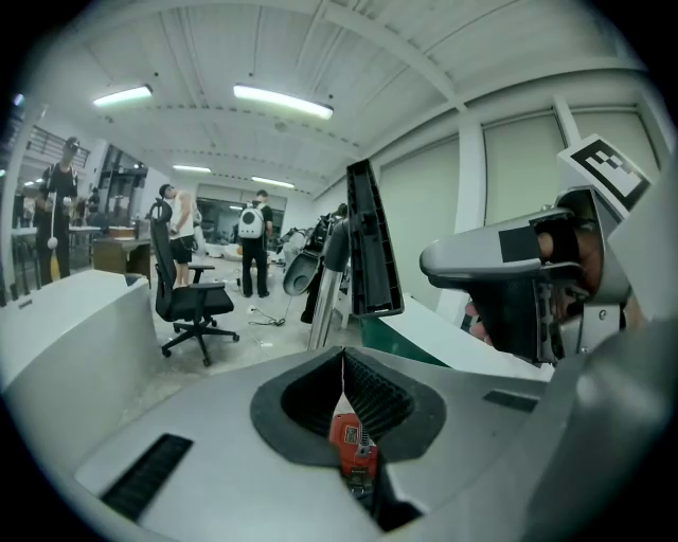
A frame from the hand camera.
Pick the nearer of the point at (x=220, y=195) and the point at (x=334, y=325). Answer: Closer: the point at (x=334, y=325)
What is the depth value of the point at (x=408, y=172)? Roughly is fine. Answer: Depth: 7 feet.
How far into the scene is the point at (x=361, y=123), counting from the camera? Roughly is fine. Answer: 6 feet.
Between the point at (x=455, y=149) and the point at (x=361, y=123), how far is it? Roughly is fine. Answer: My estimate is 5 feet.
I wonder if the point at (x=455, y=149) is further away from the camera than the point at (x=221, y=233). Answer yes or no. Answer: No.
Checking: how far is the point at (x=251, y=302) from my camera right now? Roughly is fine. Answer: Roughly 7 feet from the viewpoint.
